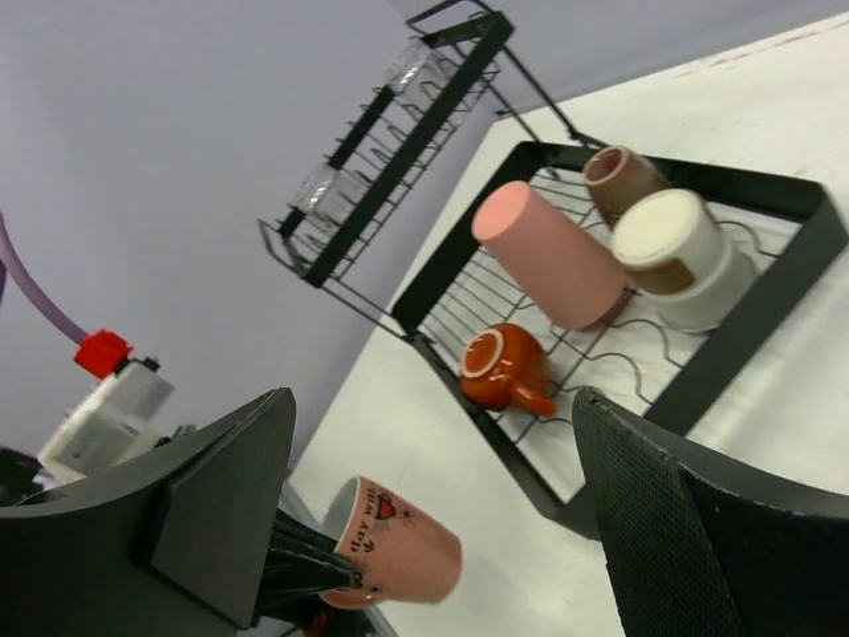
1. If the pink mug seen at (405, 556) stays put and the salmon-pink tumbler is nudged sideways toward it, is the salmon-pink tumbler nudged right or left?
Left
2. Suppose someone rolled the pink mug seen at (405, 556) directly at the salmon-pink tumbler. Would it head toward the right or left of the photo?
Right
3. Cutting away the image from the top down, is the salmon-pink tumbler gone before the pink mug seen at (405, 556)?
Yes
